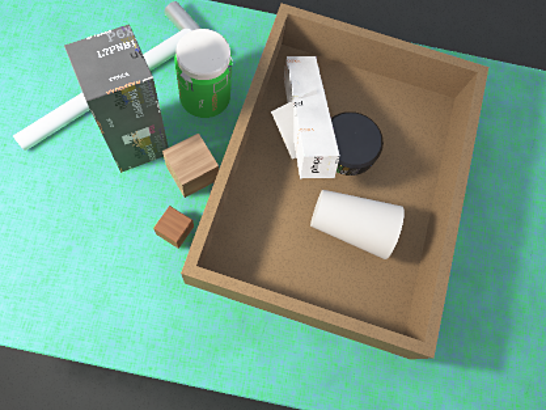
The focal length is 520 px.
**Determine the distance from the jar near (203, 72) to the can near (356, 142).
(A) 11.0 centimeters
(B) 22.7 centimeters
(C) 46.7 centimeters
(D) 5.4 centimeters**
(B) 22.7 centimeters

**Please determine how far apart the spot at (437, 228) and the box near (310, 119) are.
(A) 14.5 centimeters
(B) 21.4 centimeters**
(B) 21.4 centimeters

**What's the camera depth reading for the can near (356, 142)?
(A) 136.5 centimeters
(B) 18.8 centimeters
(C) 36.4 centimeters
(D) 70.5 centimeters**
(D) 70.5 centimeters

**please estimate depth for the jar near (203, 72)
(A) 62.5 centimeters
(B) 30.4 centimeters
(C) 263.9 centimeters
(D) 128.5 centimeters**
(A) 62.5 centimeters

**Estimate the distance that separates the cup near (359, 222) and the spot at (305, 51).
(A) 50.5 centimeters
(B) 29.5 centimeters**
(B) 29.5 centimeters

**At what distance from the camera does the cup near (359, 222) appear?
(A) 30.5 centimeters
(B) 134.0 centimeters
(C) 280.9 centimeters
(D) 64.0 centimeters**
(D) 64.0 centimeters

